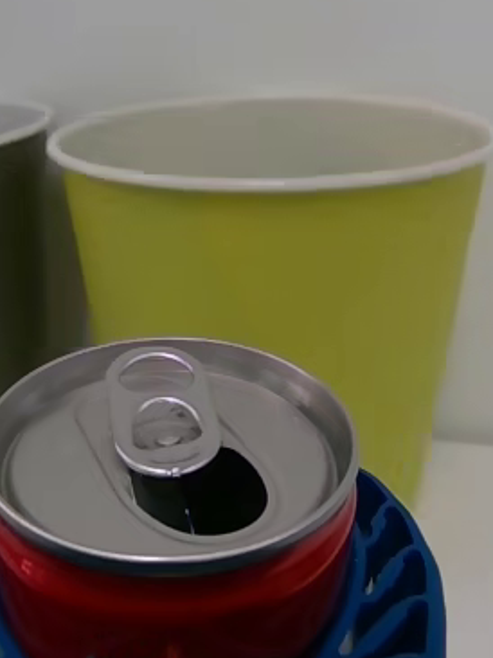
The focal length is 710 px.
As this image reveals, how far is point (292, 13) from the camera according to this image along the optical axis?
382 mm

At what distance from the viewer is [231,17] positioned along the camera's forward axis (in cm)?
38.6

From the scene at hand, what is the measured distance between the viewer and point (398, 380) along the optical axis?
0.309 metres

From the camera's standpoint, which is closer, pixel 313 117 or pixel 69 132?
pixel 69 132

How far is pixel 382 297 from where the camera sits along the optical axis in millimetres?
277

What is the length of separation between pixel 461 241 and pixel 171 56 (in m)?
0.208

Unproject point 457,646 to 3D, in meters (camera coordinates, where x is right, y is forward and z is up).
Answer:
(0.096, 0.360, -0.145)

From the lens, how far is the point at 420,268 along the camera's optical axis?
28.0 cm

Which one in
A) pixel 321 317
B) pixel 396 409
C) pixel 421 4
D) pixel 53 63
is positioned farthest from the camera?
pixel 53 63

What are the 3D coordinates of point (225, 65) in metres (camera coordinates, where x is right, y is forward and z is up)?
(-0.012, 0.400, 0.155)

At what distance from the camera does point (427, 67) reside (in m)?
0.388

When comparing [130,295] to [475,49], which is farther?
[475,49]

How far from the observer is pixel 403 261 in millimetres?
272

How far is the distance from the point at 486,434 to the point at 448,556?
0.117 meters

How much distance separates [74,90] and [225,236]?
223 mm

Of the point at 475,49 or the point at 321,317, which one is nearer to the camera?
the point at 321,317

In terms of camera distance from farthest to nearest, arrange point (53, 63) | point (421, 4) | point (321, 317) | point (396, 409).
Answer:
point (53, 63) > point (421, 4) > point (396, 409) > point (321, 317)

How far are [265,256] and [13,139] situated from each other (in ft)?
0.503

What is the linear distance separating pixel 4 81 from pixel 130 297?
220mm

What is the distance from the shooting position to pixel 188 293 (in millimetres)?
273

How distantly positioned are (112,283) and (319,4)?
0.206 meters

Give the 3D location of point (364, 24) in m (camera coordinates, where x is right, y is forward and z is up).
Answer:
(0.066, 0.381, 0.169)

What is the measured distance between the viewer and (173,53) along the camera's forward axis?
400mm
